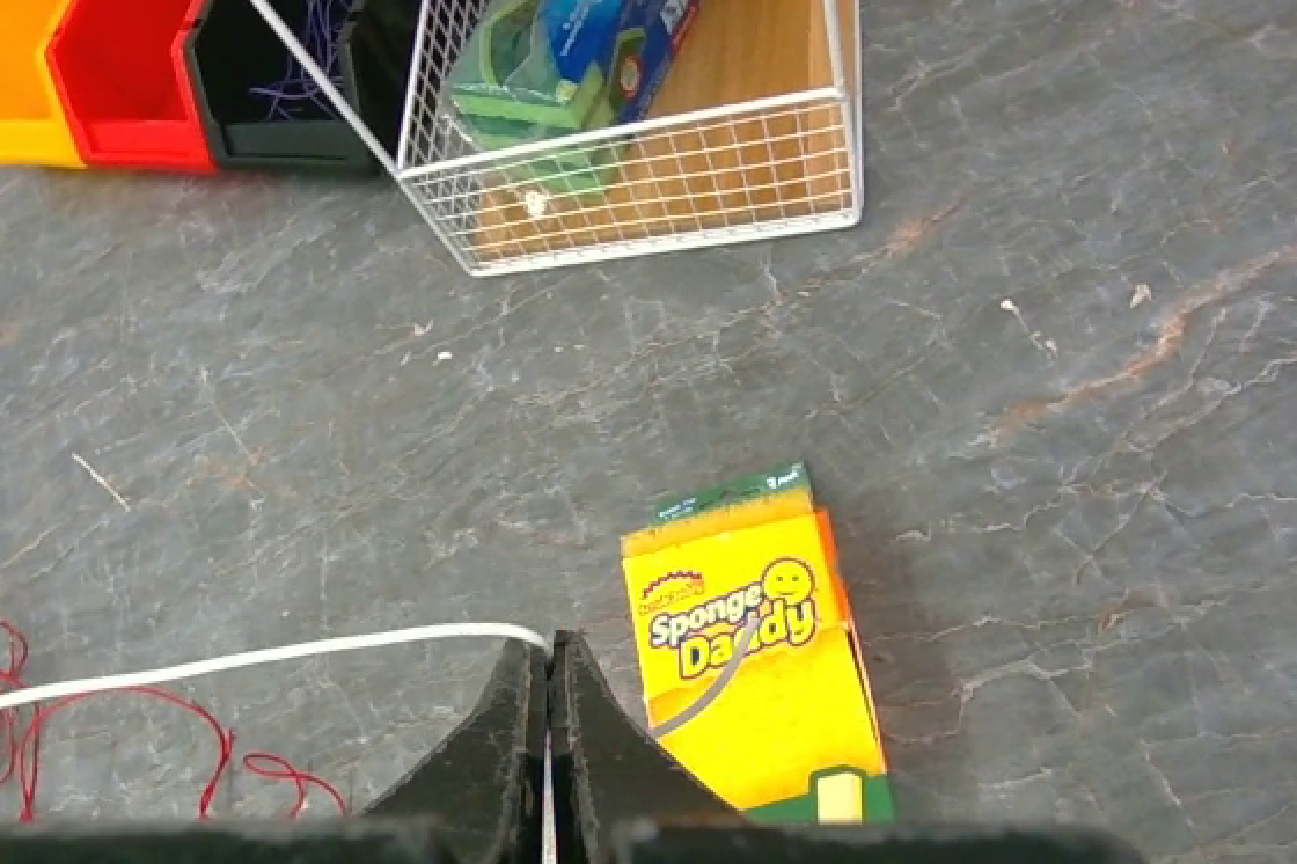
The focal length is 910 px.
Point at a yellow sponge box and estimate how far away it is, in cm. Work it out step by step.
Pixel: (742, 619)
Endpoints: (646, 688), (855, 638)
Span in the image = √((855 - 646)² + (688 - 638)²) = 215 px
Physical span ≈ 7.1 cm
Depth = focal length × physical span / span in the image = 910 × 7.1 / 215 = 30.1 cm
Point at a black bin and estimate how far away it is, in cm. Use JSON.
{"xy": [258, 130], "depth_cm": 52.0}
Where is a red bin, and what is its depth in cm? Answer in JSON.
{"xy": [114, 52], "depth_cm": 58.7}
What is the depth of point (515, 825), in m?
0.08
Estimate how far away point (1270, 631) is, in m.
0.31
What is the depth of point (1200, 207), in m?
0.36
